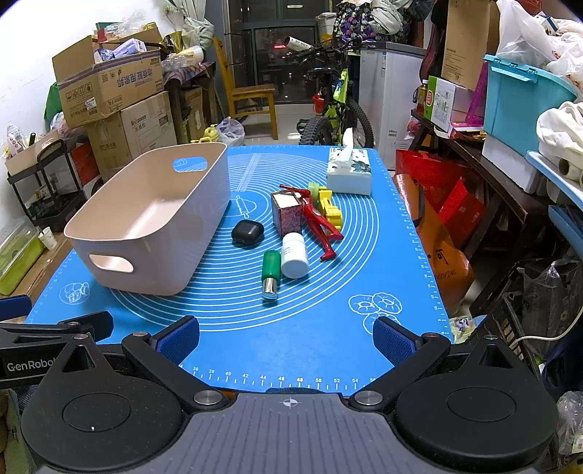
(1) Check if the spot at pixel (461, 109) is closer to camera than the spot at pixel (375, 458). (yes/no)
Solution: No
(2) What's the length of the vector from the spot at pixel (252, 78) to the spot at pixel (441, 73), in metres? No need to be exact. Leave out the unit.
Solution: 2.50
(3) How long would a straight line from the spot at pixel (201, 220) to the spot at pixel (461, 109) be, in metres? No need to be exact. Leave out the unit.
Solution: 1.05
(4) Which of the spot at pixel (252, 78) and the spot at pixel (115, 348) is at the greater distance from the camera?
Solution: spot at pixel (252, 78)
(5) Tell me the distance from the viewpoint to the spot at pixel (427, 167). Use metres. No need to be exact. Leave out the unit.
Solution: 1.05
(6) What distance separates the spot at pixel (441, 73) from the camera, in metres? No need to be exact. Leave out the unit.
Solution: 0.93
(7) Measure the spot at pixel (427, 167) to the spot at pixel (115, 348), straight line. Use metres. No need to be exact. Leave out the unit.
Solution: 1.25
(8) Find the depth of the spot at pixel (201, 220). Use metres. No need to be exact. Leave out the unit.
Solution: 0.38
